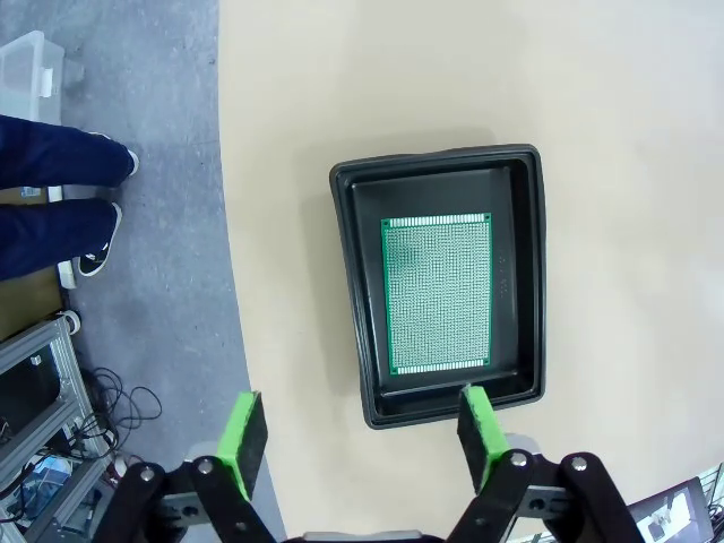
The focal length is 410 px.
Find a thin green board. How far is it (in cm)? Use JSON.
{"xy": [438, 257], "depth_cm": 28.6}
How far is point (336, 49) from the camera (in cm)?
25.2
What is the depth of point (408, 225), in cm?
28.0
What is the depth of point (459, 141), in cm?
26.9
